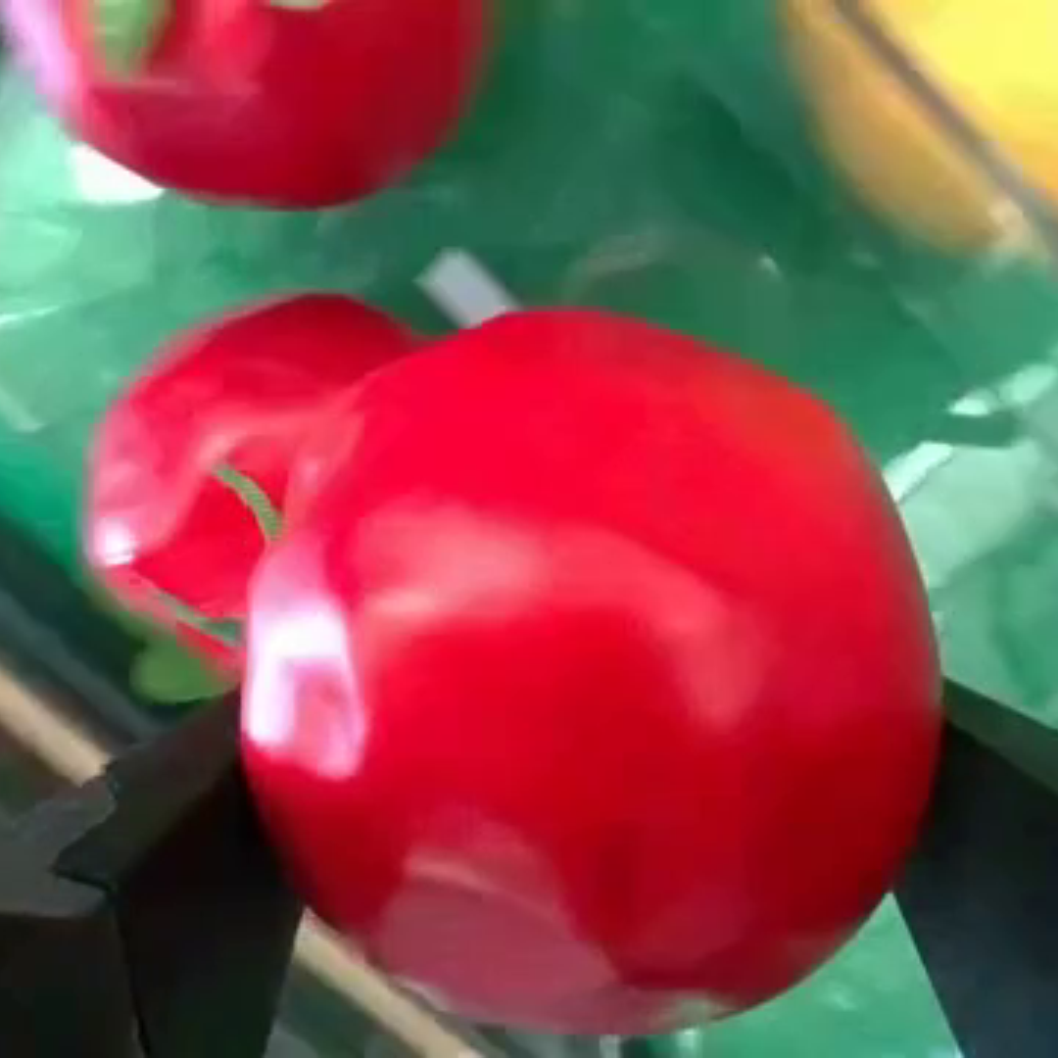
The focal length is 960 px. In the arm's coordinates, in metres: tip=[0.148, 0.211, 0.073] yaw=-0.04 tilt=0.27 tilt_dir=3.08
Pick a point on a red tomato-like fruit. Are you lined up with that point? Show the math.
Red tomato-like fruit: at (595, 721)
Going straight down, the gripper lands at: (599, 703)
Offset right in the picture: about 0.006 m
Offset up in the picture: about 0.019 m
Picture right, in the arm's axes = (cos(yaw), sin(yaw)) = (cos(-0.04), sin(-0.04)) = (0.999, -0.040)
Picture up, in the arm's axes = (-sin(yaw), cos(yaw)) = (0.040, 0.999)
Move = offset right * picture right + offset up * picture up = 0.006 * (0.999, -0.040) + 0.019 * (0.040, 0.999) = (0.007, 0.019) m
Target = tip + move = (0.148, 0.211) + (0.007, 0.019) = (0.155, 0.230) m
Distance to move = sqrt(0.007^2 + 0.019^2) = 0.02025 m
Lined up (within 0.02 m)? 0.02025 >= 0.02, so no
